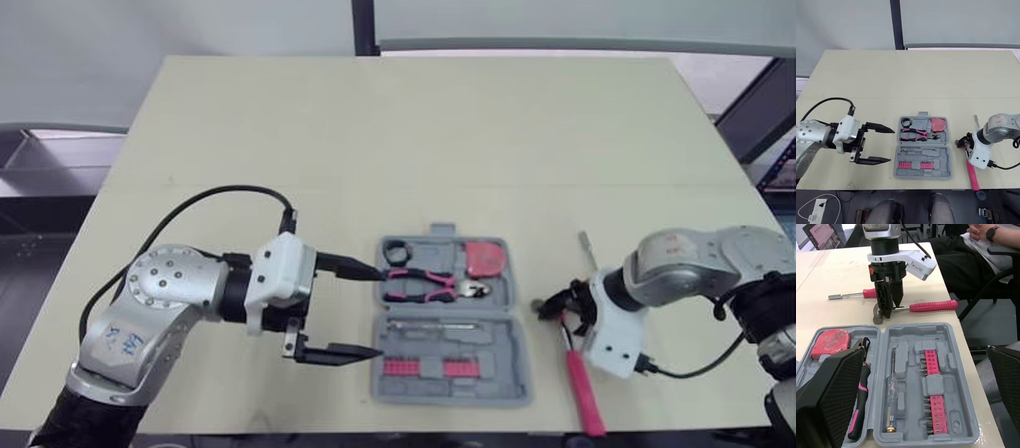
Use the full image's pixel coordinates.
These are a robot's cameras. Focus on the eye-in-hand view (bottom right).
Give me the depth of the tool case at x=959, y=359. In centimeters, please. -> 27.2 centimeters
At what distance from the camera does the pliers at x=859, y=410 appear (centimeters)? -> 22.8 centimeters
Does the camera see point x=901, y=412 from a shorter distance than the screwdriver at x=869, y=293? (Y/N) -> Y
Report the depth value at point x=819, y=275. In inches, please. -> 22.1 inches
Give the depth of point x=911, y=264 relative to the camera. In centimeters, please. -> 31.8 centimeters
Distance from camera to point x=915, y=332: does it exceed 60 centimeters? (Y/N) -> N
